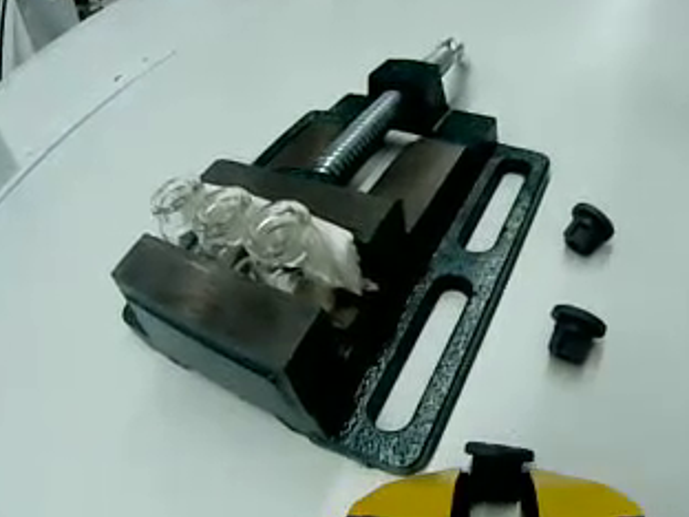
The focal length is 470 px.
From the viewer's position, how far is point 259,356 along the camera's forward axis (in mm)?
110

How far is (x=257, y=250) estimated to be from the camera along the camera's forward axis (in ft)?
0.414

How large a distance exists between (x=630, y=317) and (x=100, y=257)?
245 mm

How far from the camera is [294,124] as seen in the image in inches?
9.73

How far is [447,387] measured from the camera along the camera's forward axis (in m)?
0.133

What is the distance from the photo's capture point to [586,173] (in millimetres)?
193

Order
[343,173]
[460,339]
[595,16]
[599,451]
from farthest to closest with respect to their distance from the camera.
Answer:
[595,16]
[343,173]
[460,339]
[599,451]

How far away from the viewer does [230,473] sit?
134 mm

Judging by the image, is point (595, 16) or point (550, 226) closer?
point (550, 226)

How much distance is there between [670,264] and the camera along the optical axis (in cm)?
14.9

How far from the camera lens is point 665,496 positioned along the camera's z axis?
9.6 cm

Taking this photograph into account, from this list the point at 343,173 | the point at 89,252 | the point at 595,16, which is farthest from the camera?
the point at 595,16

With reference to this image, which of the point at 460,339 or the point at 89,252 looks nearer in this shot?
the point at 460,339

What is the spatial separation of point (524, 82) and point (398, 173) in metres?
0.144

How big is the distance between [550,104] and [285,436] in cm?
22.1

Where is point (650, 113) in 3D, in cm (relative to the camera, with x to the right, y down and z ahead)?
(17.2, -8.9, 22.0)

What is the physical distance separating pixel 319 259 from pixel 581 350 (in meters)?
0.084

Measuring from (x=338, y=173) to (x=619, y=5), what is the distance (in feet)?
1.316

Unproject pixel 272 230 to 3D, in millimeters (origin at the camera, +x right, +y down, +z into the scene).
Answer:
(-20, -8, 128)

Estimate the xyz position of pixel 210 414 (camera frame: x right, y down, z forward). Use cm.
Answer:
(-4.8, 5.1, 15.0)

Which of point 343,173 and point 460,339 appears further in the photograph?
point 343,173

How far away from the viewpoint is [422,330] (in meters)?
0.154

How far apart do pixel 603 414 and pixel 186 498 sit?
0.135 meters
